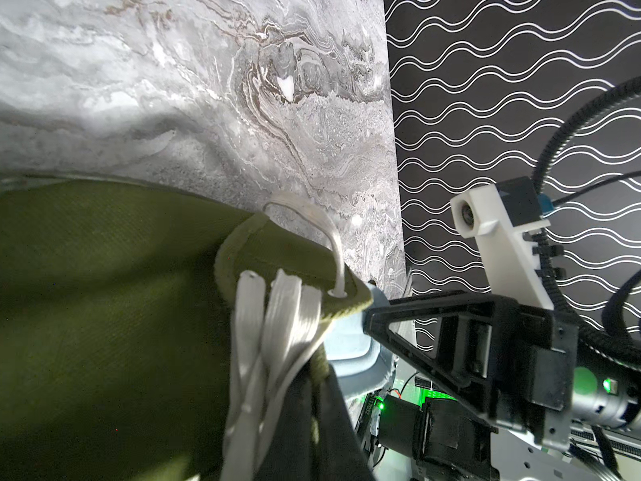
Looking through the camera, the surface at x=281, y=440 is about 7 cm away.
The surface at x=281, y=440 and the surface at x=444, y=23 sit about 53 cm from each other.
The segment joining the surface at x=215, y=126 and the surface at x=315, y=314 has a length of 12 cm.
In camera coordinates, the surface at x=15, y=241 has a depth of 8 cm.
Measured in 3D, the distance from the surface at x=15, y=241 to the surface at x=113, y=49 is 8 cm.
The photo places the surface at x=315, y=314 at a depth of 9 cm.
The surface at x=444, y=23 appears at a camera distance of 40 cm.
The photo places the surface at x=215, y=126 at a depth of 15 cm.
